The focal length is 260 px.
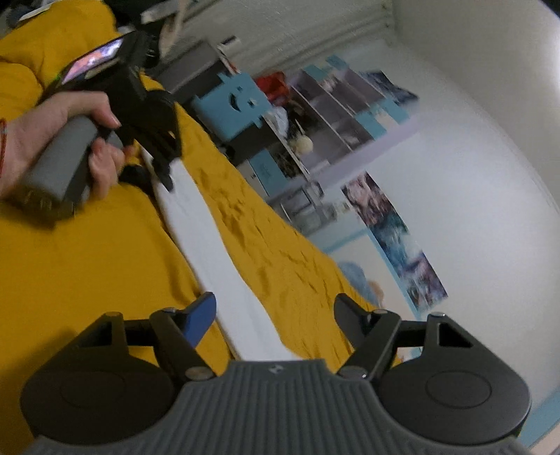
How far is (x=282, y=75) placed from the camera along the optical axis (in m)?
2.184

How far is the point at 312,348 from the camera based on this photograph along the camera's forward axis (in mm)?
535

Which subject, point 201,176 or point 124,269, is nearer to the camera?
point 124,269

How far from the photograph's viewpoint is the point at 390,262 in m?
1.877

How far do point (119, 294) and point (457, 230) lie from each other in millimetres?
2211

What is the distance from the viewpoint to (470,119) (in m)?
1.841

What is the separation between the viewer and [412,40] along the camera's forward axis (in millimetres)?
2059

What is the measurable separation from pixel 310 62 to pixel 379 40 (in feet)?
3.111

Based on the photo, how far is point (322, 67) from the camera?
2.226m

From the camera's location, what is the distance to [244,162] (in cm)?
206.1

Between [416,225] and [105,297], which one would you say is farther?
[416,225]

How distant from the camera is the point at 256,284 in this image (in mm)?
451

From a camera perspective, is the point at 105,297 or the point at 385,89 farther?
the point at 385,89

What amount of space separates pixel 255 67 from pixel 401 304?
2401 millimetres

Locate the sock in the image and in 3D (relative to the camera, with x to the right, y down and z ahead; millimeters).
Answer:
(210, 252), at (-84, 22, 316)

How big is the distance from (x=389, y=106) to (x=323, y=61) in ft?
3.063

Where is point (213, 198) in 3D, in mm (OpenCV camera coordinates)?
(-117, -64, 458)

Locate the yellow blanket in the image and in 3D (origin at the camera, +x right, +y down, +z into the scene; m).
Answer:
[88, 263], at (-0.120, 0.018, 0.133)

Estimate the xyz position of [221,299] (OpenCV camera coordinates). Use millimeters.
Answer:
(-64, 73, 286)
